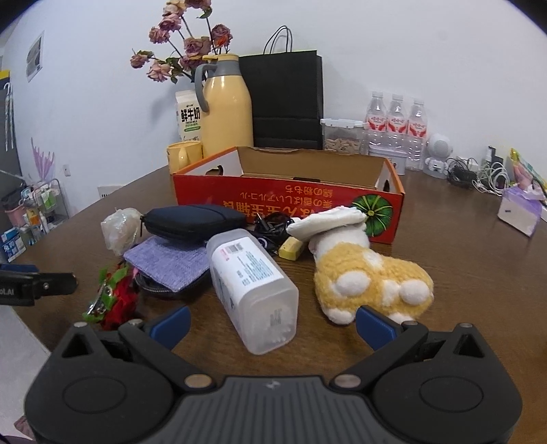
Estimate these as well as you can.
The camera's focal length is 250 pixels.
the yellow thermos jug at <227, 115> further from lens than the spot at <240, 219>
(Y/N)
Y
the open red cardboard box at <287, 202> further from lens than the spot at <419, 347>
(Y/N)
Y
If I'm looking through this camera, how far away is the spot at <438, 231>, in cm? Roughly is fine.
34 centimetres
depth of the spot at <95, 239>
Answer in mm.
344 millimetres
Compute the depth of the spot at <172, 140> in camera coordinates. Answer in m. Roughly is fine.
0.91 metres
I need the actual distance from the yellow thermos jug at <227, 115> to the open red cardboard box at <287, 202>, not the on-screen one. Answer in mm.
374 millimetres
